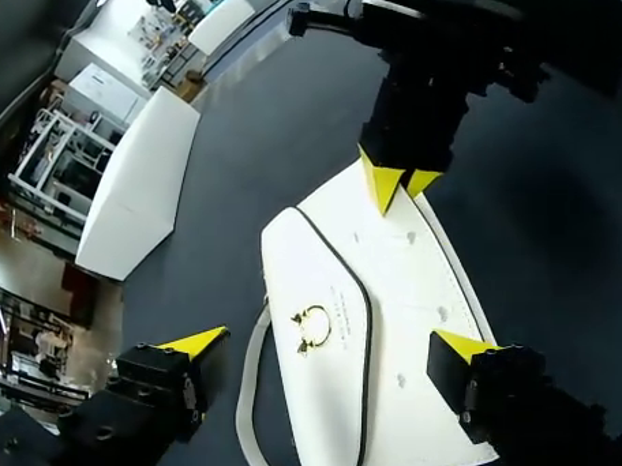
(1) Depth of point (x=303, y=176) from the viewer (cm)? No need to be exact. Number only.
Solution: 33
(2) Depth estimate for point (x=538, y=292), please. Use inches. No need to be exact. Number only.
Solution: 6
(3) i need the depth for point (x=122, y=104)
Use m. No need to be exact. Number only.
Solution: 3.74
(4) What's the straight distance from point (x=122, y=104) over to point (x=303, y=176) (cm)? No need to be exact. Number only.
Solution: 512
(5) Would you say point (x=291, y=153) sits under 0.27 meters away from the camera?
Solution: No
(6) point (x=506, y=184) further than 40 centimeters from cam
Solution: No
